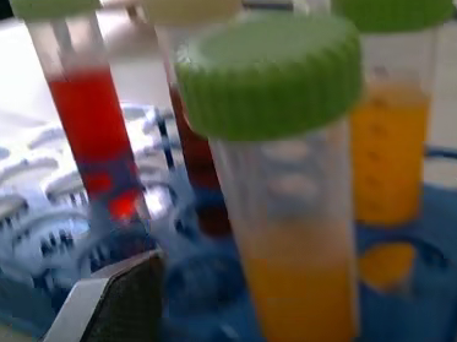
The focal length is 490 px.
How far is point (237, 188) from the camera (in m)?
0.099
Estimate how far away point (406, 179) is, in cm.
15.9
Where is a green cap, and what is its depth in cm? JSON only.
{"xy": [268, 76], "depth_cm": 7.9}
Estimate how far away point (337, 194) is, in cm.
10.0
